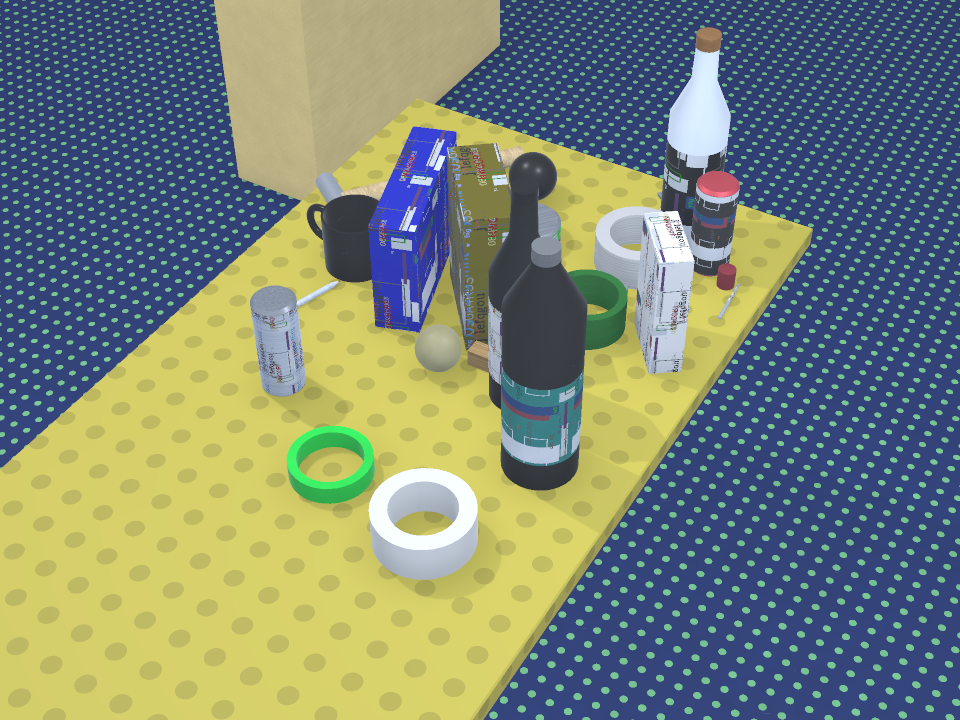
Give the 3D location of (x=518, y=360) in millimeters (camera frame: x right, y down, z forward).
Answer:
(40, 1, 1533)

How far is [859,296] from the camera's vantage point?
2.858m

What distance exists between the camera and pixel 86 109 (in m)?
3.344

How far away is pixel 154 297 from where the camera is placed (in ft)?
9.402

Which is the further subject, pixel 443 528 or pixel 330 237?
pixel 330 237

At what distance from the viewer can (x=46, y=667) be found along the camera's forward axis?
148.4cm

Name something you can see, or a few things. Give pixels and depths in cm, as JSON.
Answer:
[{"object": "bottle", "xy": [542, 372], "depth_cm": 153.2}, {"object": "ball", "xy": [438, 348], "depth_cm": 175.6}]

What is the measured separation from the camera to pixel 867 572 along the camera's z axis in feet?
7.756

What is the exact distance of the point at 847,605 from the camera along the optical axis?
7.599ft

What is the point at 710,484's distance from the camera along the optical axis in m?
2.503

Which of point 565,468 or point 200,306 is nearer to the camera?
point 565,468

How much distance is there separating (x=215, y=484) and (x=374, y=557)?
0.693ft

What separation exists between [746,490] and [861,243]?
2.404 ft

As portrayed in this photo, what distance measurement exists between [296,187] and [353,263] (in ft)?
3.972

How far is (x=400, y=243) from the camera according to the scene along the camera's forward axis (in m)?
1.756

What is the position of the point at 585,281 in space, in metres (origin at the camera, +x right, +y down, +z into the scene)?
(0.132, -0.098, 1.861)

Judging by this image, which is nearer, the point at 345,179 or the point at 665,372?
the point at 665,372

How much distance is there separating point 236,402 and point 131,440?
12.9cm
